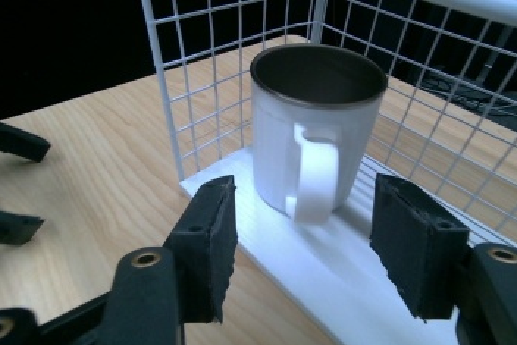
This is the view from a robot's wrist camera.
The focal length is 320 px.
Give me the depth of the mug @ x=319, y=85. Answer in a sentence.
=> Seen from the camera, the mug @ x=319, y=85 lies at a depth of 24.5 cm.
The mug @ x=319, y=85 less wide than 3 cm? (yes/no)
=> No
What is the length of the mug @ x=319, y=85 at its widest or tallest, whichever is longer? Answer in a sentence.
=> Tip to tip, the mug @ x=319, y=85 measures about 12.6 cm.
